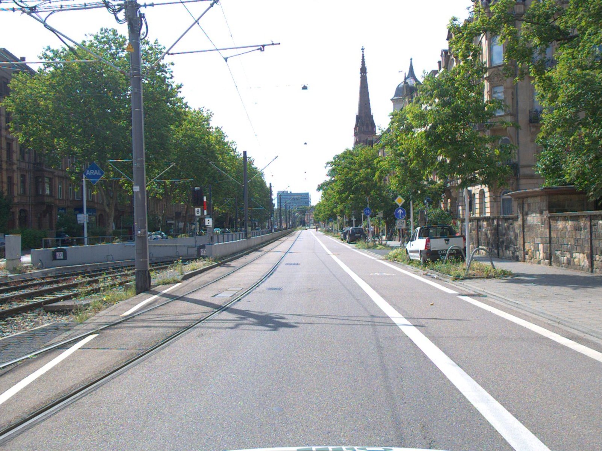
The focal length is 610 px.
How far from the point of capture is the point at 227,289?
15.1 m

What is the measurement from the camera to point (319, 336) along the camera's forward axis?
862 cm

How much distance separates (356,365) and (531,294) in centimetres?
797

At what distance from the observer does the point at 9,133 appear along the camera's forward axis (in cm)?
6665

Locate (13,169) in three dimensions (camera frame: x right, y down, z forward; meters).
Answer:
(-31.74, -5.91, 67.77)

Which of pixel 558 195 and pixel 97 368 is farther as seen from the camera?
pixel 558 195

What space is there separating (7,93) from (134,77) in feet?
196

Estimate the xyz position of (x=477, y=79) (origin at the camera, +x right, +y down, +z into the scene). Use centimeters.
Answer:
(581, -458, 1983)

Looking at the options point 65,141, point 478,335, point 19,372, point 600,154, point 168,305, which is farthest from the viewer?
point 65,141

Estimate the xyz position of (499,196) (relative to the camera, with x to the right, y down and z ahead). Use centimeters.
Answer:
(1520, -212, 4620)

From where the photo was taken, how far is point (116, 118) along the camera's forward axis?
56.9m

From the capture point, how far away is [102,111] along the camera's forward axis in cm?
5542

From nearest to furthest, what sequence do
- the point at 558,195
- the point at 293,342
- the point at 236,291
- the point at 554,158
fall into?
1. the point at 293,342
2. the point at 236,291
3. the point at 558,195
4. the point at 554,158

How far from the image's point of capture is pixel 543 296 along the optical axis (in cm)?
1267

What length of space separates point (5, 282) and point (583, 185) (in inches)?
821

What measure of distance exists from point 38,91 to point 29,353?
188ft

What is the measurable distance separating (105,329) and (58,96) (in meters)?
49.8

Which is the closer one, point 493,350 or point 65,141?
point 493,350

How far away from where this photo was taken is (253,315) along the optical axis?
10558mm

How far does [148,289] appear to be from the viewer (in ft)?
51.9

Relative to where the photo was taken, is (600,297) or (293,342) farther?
(600,297)

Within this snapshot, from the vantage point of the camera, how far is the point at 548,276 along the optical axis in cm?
1688

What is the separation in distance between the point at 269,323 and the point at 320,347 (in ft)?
7.34
